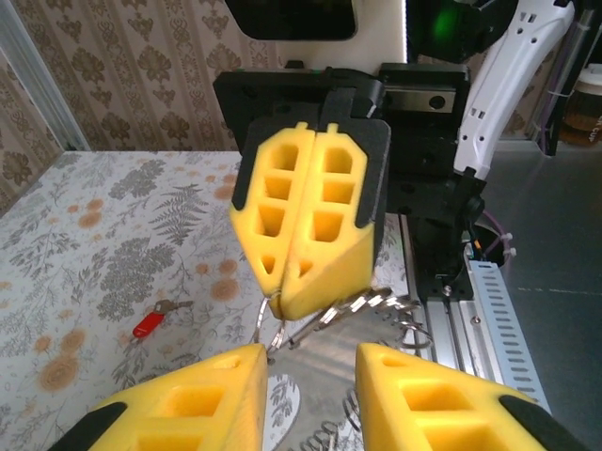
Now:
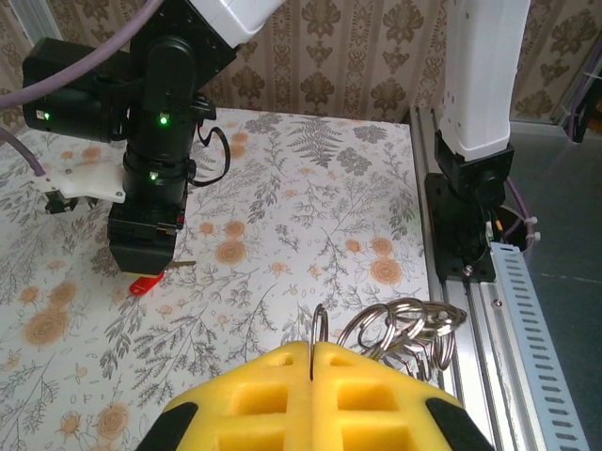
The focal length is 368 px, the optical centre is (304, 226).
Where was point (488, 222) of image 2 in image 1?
[468, 241]
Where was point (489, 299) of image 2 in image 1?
[468, 316]
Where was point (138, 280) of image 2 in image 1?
[141, 323]
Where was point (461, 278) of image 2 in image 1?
[441, 298]
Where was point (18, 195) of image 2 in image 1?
[30, 251]
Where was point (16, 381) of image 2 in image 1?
[33, 426]
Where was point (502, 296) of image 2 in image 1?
[481, 312]
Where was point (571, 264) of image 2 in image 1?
[547, 276]
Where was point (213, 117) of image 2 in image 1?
moved
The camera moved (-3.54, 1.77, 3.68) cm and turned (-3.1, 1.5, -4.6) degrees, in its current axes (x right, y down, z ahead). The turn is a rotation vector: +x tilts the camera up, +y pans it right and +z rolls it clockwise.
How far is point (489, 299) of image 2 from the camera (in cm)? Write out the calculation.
In image 1: (468, 316)
Lens distortion: small
Corrected for the turn = (468, 316) rotated by (3.1, -1.5, 4.6) degrees = (448, 306)
Parallax in x = 448 − 489 = -41 px
Pixels from centre = 448 − 304 = 144 px
Depth = (focal length × move right − pixels from centre × move ahead) / parallax = (368 × (-3.54) − 144 × 3.68) / (-41) = (-1302.72 − 529.92) / (-41) = -1832.64 / (-41) = 44.7 cm
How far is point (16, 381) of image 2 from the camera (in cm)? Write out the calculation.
In image 1: (33, 426)
Lens distortion: small
Corrected for the turn = (33, 426) rotated by (3.1, -1.5, 4.6) degrees = (11, 382)
Parallax in x = 11 − 16 = -5 px, too small to triangulate
Estimated depth ≈ 36.7 cm
